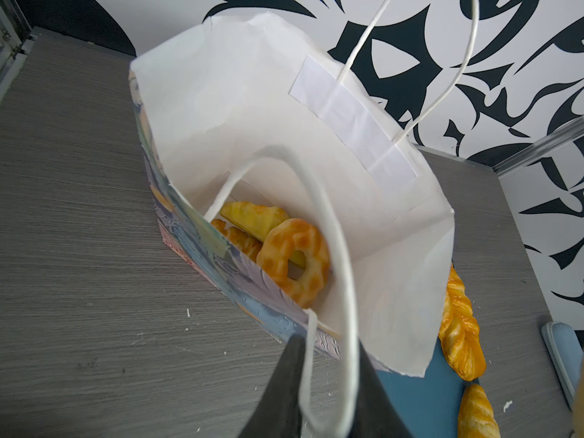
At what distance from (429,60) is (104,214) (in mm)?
597

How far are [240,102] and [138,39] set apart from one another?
0.376 metres

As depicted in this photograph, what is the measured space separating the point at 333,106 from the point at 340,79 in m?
0.020

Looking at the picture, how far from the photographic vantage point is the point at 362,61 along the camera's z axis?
0.457 metres

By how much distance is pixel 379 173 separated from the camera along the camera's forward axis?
210 millimetres

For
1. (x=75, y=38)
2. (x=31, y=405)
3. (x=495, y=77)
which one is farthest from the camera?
(x=495, y=77)

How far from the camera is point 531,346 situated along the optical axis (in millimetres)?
516

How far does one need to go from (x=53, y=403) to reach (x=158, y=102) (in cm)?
31.0

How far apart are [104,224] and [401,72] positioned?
1.838ft

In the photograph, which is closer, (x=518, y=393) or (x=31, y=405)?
(x=31, y=405)

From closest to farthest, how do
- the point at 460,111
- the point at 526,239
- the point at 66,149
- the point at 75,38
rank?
1. the point at 66,149
2. the point at 75,38
3. the point at 460,111
4. the point at 526,239

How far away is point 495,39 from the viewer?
0.405m

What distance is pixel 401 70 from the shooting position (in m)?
0.467

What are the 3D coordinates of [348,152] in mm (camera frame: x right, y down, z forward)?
(53, -58, 220)

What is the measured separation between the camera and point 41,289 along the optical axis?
1.009 ft

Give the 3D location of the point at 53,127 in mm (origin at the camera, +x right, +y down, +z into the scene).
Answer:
(-322, -118, 372)

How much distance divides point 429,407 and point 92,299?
0.503 metres

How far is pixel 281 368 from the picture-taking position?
0.242 ft

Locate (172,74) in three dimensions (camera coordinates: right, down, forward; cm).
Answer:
(-6.9, -7.9, 15.0)

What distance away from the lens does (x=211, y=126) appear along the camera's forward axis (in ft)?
0.705

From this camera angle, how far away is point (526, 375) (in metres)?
0.482

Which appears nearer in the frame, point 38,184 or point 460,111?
point 38,184

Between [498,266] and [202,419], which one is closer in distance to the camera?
[202,419]
